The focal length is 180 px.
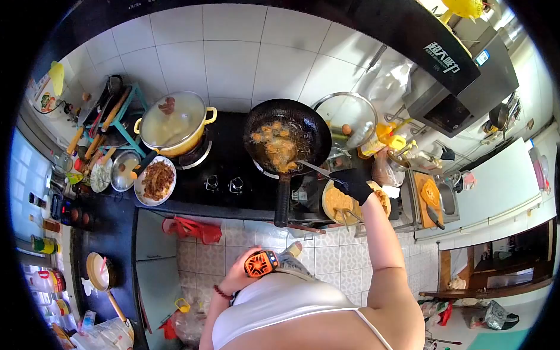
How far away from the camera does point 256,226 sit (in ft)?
4.620

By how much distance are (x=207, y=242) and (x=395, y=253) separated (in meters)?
0.959

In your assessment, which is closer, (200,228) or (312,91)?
(312,91)

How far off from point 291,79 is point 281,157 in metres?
0.373

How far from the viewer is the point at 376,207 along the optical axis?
16.22 inches

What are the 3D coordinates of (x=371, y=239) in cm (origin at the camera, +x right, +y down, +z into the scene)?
(22.8, 16.0, 39.9)

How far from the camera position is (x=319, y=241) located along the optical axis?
1.478 meters

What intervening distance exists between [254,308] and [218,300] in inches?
6.18

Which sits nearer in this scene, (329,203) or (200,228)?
(329,203)

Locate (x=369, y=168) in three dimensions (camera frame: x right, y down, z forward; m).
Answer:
(0.491, -0.041, 0.931)

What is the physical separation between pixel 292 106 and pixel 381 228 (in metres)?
0.559

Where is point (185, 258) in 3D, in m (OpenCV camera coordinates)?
(-0.752, 0.640, 1.185)

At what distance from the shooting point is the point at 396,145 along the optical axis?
81.7 centimetres

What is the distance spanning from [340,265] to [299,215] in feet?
3.264

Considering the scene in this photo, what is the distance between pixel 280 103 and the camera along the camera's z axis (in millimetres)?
708

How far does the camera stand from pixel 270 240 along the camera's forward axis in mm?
1451

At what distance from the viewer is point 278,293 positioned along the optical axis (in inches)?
11.89

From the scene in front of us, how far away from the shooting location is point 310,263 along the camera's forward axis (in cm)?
140.0

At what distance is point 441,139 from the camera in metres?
0.841

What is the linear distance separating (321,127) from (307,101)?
7.46 inches
